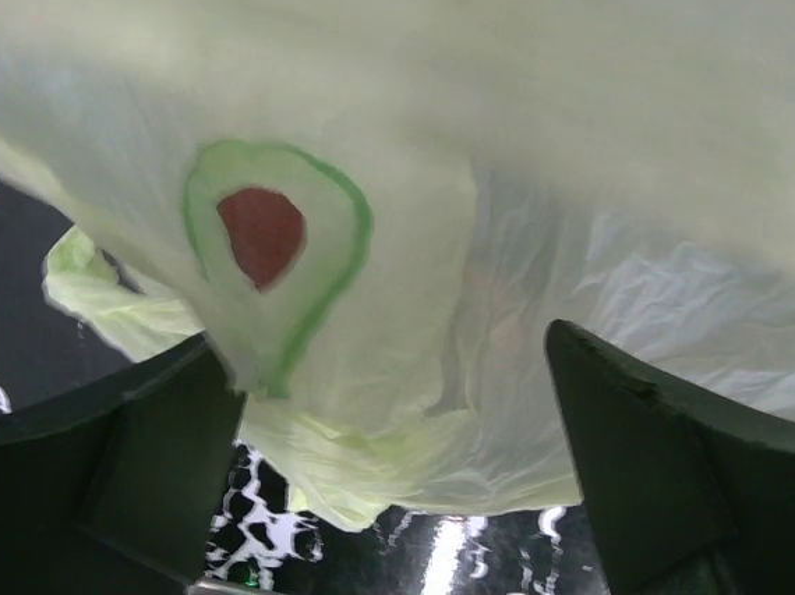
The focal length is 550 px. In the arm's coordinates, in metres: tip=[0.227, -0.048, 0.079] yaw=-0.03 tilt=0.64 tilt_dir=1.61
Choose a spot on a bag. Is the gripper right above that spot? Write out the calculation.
Bag: pixel (587, 135)
Spot straight below the gripper: (408, 289)
Offset right in the image ≈ 0.063 m
Offset up in the image ≈ 0.055 m
Image right, in the arm's axes = (cos(yaw), sin(yaw)) = (cos(-0.03), sin(-0.03)) = (1.000, -0.030)
Image up, in the arm's axes = (-sin(yaw), cos(yaw)) = (0.030, 1.000)
Move = offset right × image right + offset up × image up = 0.063 × (1.000, -0.030) + 0.055 × (0.030, 1.000) = (0.065, 0.053) m
Target = tip + move = (0.227, -0.048) + (0.065, 0.053) = (0.292, 0.005) m
Length of the move = √(0.065² + 0.053²) = 0.084 m
Lined up (within 0.02 m)? 0.084 ≥ 0.02, so no
